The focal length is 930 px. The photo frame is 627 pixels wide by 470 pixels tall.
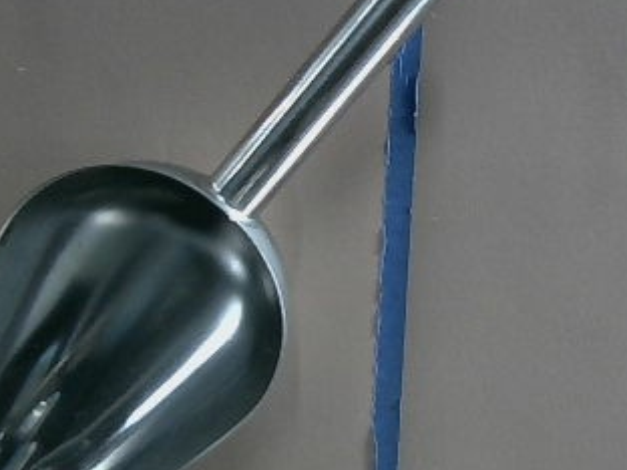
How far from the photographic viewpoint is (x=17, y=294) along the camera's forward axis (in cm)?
31.3

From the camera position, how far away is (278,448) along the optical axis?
34.0 centimetres

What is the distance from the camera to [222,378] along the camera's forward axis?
31.2cm

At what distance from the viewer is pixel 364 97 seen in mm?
325

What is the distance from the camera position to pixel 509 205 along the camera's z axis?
0.32 meters

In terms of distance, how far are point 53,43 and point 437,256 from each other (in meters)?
0.15

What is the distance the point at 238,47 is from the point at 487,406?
0.510ft

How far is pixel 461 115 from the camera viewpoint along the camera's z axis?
0.32 m

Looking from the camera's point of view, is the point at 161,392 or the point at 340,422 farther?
the point at 340,422

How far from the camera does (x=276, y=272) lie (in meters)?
0.30

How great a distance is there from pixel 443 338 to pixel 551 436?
5.4 centimetres

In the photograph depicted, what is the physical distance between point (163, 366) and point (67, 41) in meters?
0.12

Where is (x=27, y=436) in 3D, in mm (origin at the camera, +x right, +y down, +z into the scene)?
(-98, 70, 329)

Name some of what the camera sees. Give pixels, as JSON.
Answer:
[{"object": "metal scoop", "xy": [121, 336]}]

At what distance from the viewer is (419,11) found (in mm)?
271

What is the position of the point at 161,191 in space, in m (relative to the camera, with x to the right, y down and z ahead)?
(-0.047, -0.013, 0.296)

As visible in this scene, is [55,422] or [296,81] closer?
[296,81]
